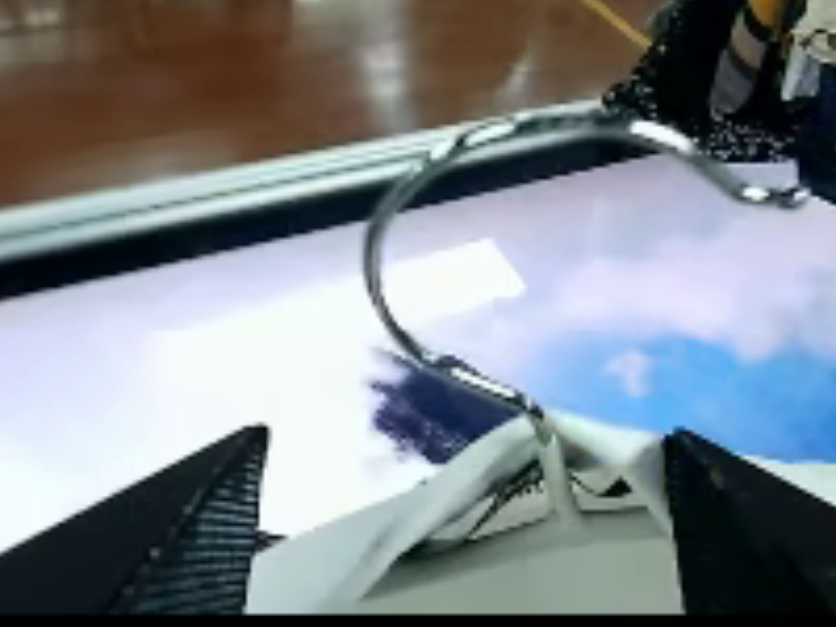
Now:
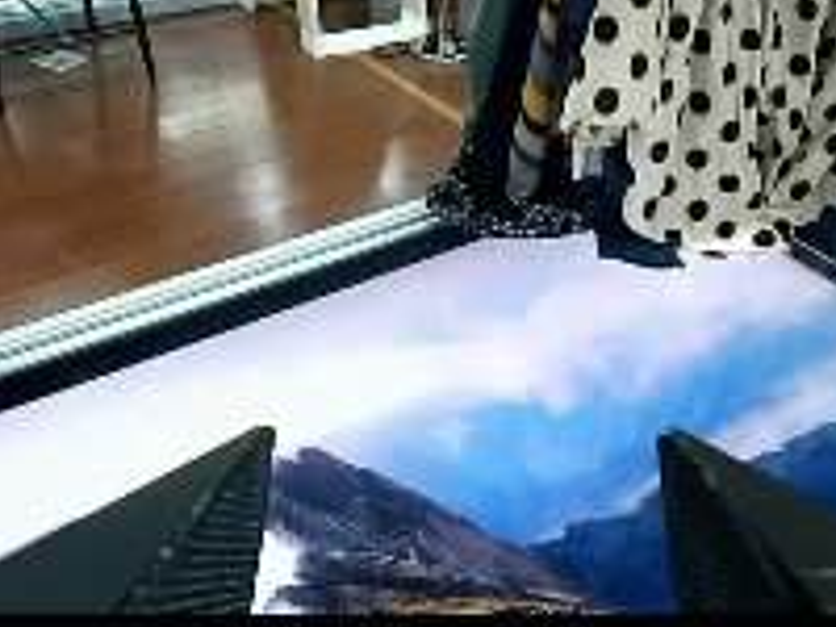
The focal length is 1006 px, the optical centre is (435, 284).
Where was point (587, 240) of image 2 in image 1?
[785, 170]
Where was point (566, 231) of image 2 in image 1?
[761, 158]
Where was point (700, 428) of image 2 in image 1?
out of view
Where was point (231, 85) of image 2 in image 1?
out of view
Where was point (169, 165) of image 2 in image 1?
[301, 30]
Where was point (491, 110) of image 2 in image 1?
[698, 6]
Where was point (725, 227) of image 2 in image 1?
out of view
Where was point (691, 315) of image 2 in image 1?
out of view
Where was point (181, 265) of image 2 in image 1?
[304, 138]
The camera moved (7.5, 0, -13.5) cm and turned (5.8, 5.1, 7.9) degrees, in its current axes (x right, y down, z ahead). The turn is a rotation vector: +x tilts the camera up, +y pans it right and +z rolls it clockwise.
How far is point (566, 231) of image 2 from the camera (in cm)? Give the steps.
Same point in image 1: (761, 158)
Lens distortion: small
Corrected for the turn = (761, 158) rotated by (-5.8, -5.1, -7.9) degrees = (650, 226)
Parallax in x = 650 - 566 = 84 px
Pixels from centre = 650 - 435 = 215 px
Depth = (focal length · move right - pixels from centre · move ahead) / parallax = (1006 · 7.5 - 215 · (-13.5)) / 84 = (7545 - (-2902.5)) / 84 = 10447.5 / 84 = 124.4 cm
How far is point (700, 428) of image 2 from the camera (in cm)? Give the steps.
Same point in image 1: out of view, so can't triangulate
Depth ≈ 100.0 cm
